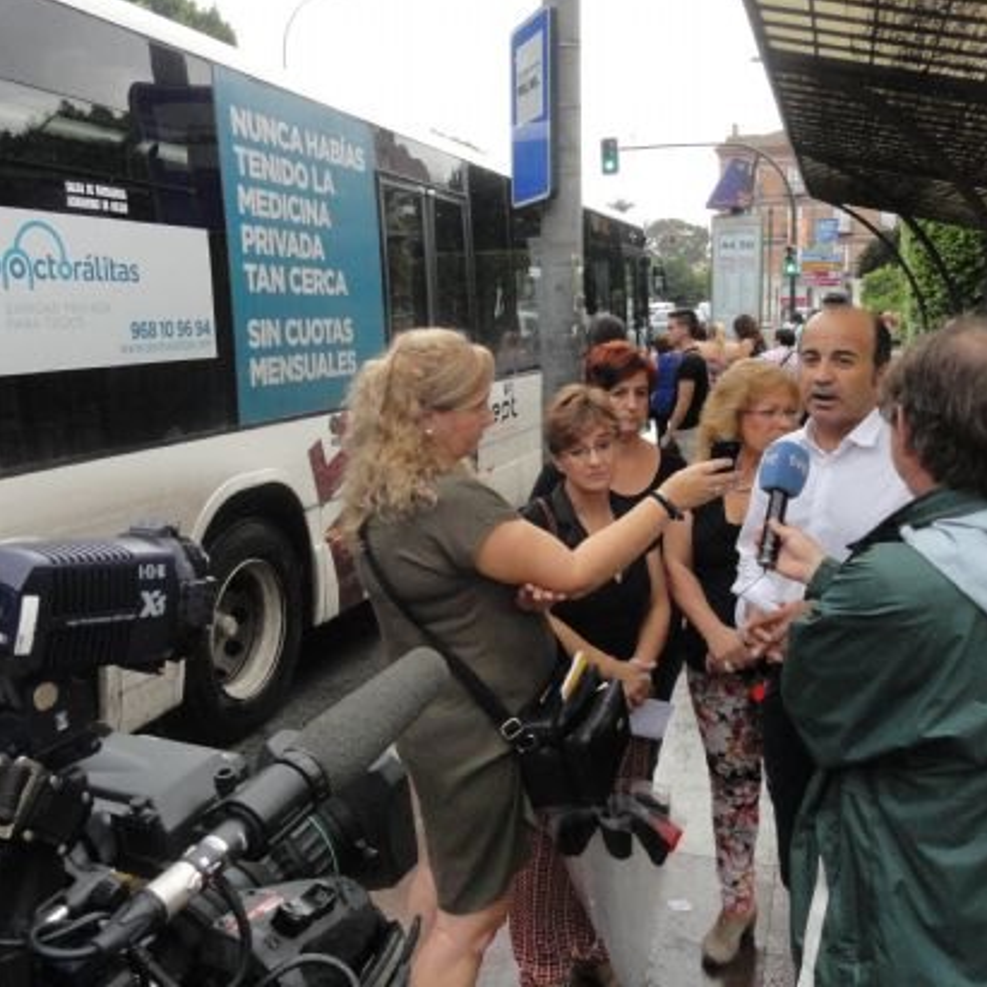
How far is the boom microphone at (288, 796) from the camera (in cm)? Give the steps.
Edge pixels: (93, 940), (446, 668)
Real size across the view ≈ 39.4 cm
Apparent size = √((446 - 93)² + (940 - 668)²) = 446 px
Focal length ≈ 1080 px
Distance = focal length · real size / apparent size = 1080 · 39.4 / 446 = 95.4 cm
